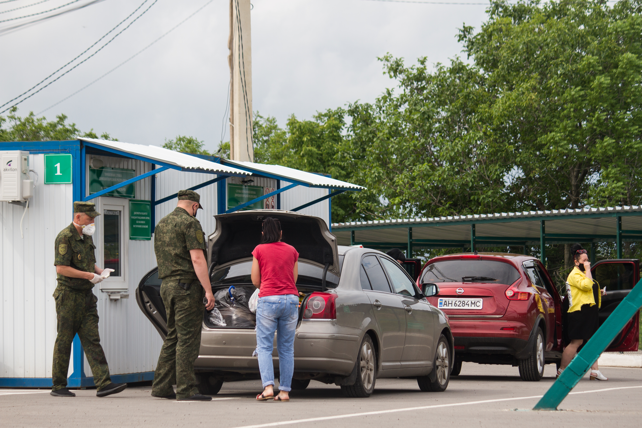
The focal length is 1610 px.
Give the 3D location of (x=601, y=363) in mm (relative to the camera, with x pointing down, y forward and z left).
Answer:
(2883, 31035, -5428)

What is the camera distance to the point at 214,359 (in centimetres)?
1520

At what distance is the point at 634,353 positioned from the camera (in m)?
32.2

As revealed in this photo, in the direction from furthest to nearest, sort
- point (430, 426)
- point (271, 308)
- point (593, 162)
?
1. point (593, 162)
2. point (271, 308)
3. point (430, 426)

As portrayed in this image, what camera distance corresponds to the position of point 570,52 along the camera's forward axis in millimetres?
60339

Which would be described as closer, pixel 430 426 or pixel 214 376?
pixel 430 426

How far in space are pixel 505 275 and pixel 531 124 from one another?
41.0 metres

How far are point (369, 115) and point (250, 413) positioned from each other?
209ft

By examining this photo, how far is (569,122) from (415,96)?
11610 millimetres

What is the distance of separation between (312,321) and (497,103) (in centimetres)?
4642

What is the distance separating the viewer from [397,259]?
85.1ft

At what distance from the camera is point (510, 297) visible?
69.5 feet

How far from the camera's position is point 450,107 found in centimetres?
6554

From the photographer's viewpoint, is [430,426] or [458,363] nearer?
[430,426]

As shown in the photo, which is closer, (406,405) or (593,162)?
(406,405)

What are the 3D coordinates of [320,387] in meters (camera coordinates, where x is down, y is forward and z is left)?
(2.03, 18.87, 0.00)

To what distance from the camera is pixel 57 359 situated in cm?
1553

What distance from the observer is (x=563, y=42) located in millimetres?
61724

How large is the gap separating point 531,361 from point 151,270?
6.63 m

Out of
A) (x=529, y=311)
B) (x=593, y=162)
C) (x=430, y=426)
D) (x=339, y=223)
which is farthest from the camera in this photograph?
(x=593, y=162)

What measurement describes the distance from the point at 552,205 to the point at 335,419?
5374cm

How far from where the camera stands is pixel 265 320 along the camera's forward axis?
14.3m

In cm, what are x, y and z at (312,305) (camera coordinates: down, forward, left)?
(85, 1491, 8)
